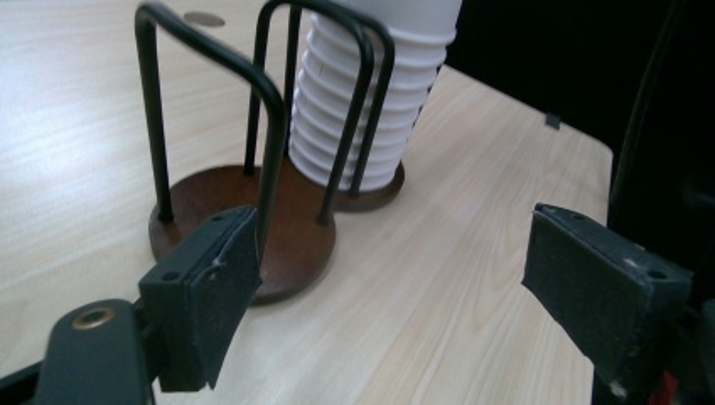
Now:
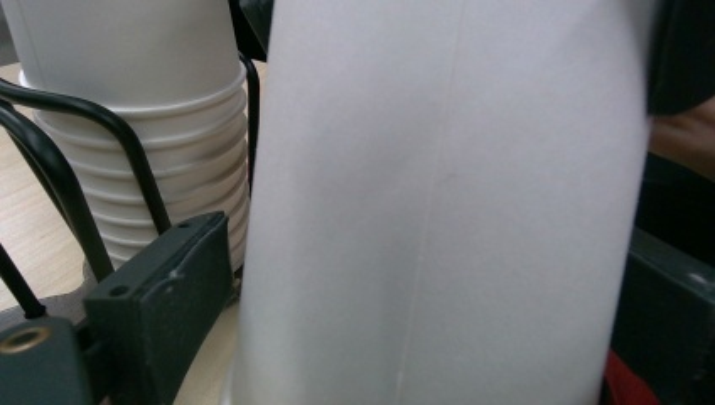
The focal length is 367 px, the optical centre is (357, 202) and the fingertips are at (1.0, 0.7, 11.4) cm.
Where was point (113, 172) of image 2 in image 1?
[344, 71]
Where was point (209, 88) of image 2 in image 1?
[433, 31]
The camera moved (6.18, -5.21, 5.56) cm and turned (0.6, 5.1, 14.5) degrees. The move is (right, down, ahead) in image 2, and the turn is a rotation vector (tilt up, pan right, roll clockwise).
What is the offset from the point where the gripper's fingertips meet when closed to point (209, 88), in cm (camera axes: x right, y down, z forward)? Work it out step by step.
In image 1: (433, 31)
Lens distortion: small
Without the rotation = (433, 31) rotated by (-0.6, -5.1, -14.5) degrees = (356, 28)
Shift in x = 356 - 209 = 147 px
Pixels from centre = 356 - 357 = -1 px
Depth = (focal length * move right - pixels from centre * move ahead) / shift = (367 * 6.18 - (-1) * 5.56) / 147 = (2268.06 - (-5.56)) / 147 = 2273.62 / 147 = 15.5 cm
Right of the camera = (x - centre x) * depth / focal length = (209 - 357) * 15.5 / 367 = -6.3 cm
Down from the camera = (y - centre y) * depth / focal length = (88 - 202) * 15.5 / 367 = -4.8 cm
From the fingertips = (right, down, depth) - fingertips = (-6.3, -4.8, 15.5) - (1.0, 0.7, 11.4) = (-7.3, -5.5, 4.1) cm
Would closing now pinch that exact spot? no
